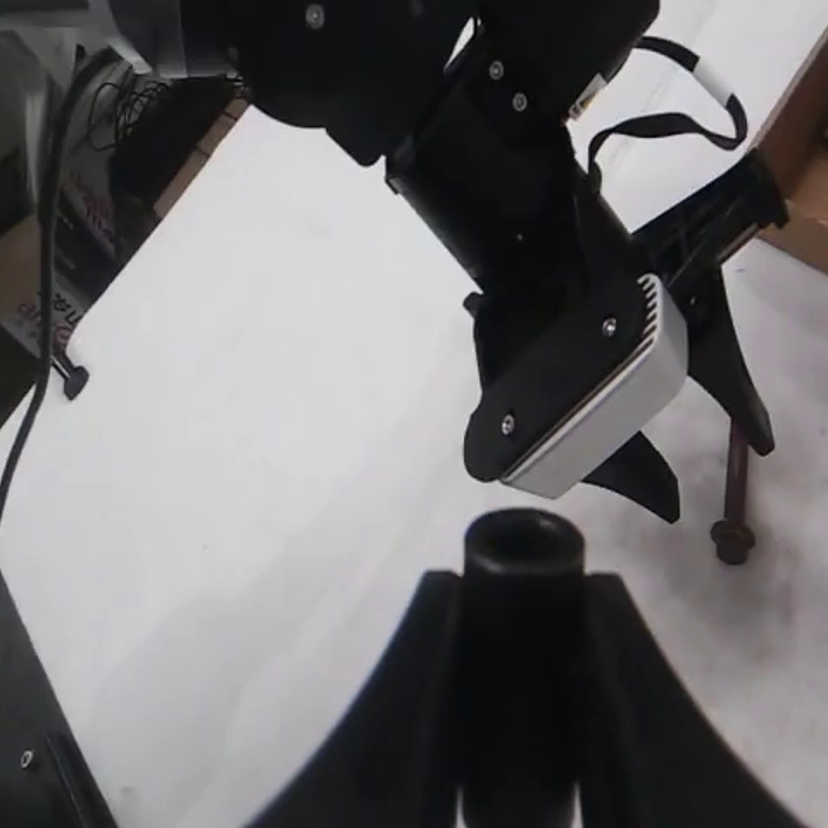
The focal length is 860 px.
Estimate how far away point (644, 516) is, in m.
0.38
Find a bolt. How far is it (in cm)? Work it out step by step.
Pixel: (730, 533)
Endpoints: (728, 449), (734, 565)
Size in pixels = sqrt((734 - 728)^2 + (565 - 449)^2) = 116 px
Real size: about 5.1 cm
Distance from the camera = focal length * real size / size in pixels = 860 * 5.1 / 116 = 37.8 cm
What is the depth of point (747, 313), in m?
0.41
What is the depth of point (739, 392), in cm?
29.1
